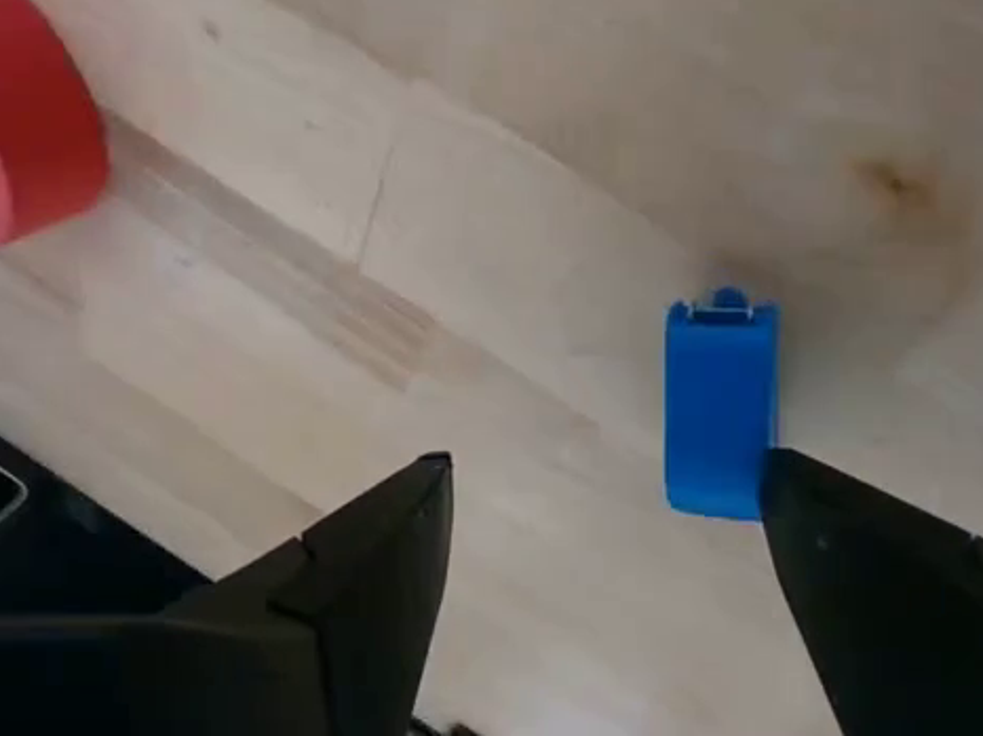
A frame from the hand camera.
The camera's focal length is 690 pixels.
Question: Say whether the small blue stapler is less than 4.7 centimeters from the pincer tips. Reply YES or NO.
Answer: YES

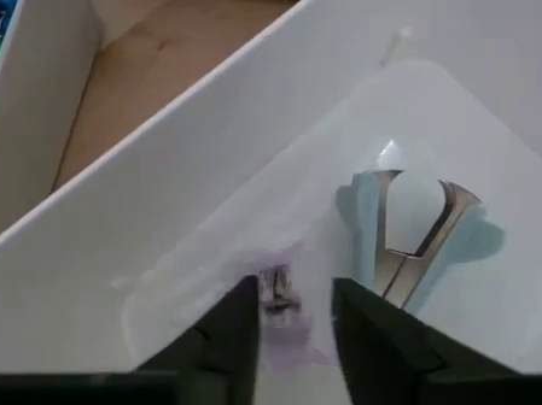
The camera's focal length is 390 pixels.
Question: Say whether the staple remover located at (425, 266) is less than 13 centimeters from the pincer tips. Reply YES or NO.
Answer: YES

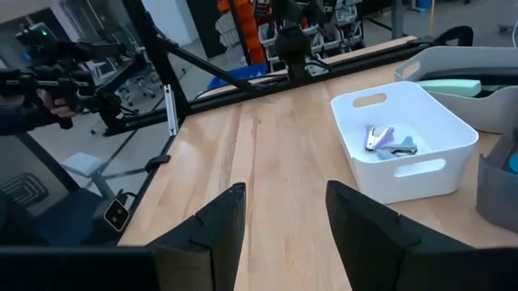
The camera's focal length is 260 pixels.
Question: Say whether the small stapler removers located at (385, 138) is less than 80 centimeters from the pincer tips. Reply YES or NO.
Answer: YES

